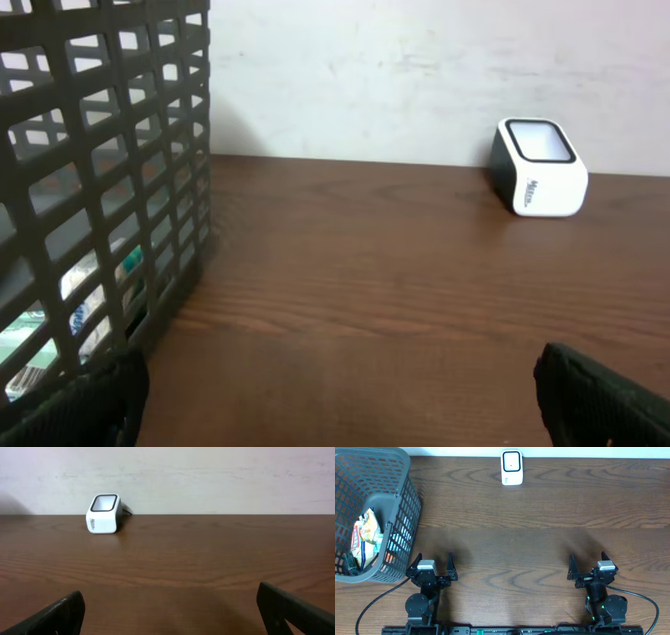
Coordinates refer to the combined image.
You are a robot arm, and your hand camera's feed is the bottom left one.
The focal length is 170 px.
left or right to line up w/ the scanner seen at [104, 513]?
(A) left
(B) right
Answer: A
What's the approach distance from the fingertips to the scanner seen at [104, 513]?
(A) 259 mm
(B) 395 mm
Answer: B
